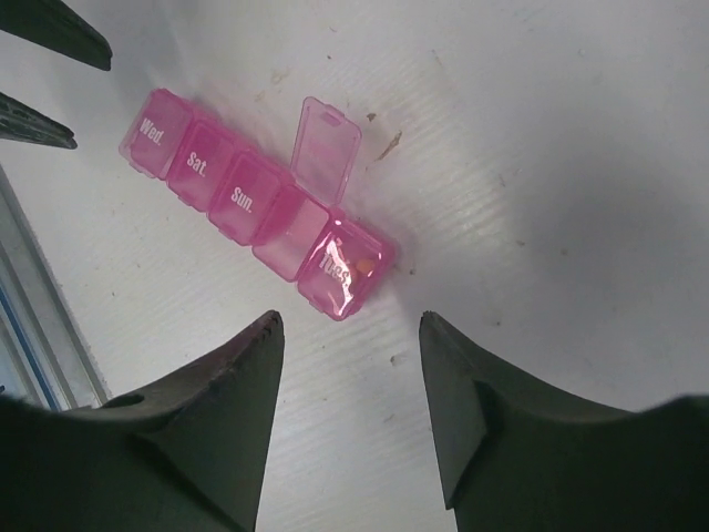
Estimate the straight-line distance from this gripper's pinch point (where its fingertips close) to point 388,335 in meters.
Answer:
0.058

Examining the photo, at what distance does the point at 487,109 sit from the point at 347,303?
0.327ft

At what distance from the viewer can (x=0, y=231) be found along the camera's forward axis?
302 millimetres

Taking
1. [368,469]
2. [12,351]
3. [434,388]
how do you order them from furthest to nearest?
[12,351] > [368,469] > [434,388]

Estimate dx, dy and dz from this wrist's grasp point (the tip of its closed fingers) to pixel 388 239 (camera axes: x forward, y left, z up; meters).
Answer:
(0.049, -0.016, 0.031)

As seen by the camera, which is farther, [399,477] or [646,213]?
[399,477]

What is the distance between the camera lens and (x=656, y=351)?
0.165m

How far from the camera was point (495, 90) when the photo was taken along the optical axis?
0.175 meters

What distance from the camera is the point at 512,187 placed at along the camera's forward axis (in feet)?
0.582

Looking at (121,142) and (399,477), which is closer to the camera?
(399,477)

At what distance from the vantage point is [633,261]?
16.5 cm

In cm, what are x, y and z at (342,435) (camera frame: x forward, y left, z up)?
(21.8, 0.7, -8.4)

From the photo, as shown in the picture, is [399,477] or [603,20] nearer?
[603,20]

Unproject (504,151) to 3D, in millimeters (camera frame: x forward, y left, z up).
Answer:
(177, -61, 48)

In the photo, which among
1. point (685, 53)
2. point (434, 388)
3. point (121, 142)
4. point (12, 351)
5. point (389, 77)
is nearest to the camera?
point (434, 388)

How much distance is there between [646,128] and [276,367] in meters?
0.158

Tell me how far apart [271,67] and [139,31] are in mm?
89

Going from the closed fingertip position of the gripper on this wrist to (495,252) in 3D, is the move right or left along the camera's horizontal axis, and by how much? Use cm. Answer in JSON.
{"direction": "right", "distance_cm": 6.1}

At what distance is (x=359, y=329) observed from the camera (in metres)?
0.208

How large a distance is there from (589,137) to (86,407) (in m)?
0.335

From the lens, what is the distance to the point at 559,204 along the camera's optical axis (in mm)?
172

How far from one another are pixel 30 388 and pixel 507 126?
1.168ft

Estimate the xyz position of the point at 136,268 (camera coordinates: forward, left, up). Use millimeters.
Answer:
(255, 131, 0)

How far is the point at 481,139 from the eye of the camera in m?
0.180

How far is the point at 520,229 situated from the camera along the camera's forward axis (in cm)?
17.8

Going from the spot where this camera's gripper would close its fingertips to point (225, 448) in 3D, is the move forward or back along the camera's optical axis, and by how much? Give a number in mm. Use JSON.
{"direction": "back", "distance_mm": 67}

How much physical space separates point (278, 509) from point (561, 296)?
0.186 metres
